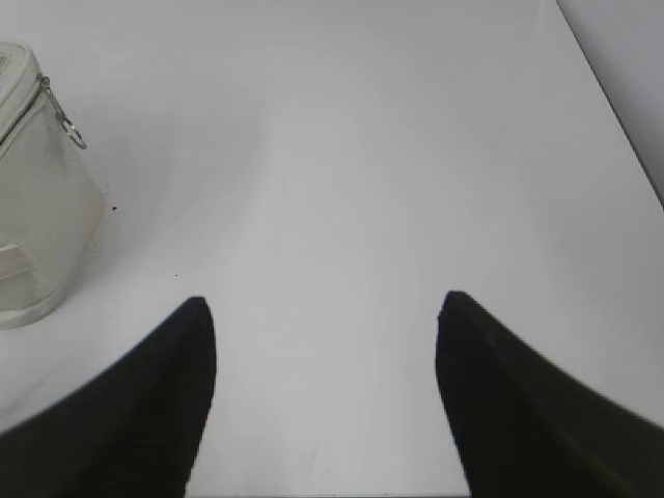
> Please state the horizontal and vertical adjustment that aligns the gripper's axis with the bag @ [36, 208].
0.175 metres to the left, 0.044 metres down
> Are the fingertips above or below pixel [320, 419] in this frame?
above
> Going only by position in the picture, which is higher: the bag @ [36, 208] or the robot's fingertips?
the bag @ [36, 208]
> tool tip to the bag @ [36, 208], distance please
around 0.267 metres
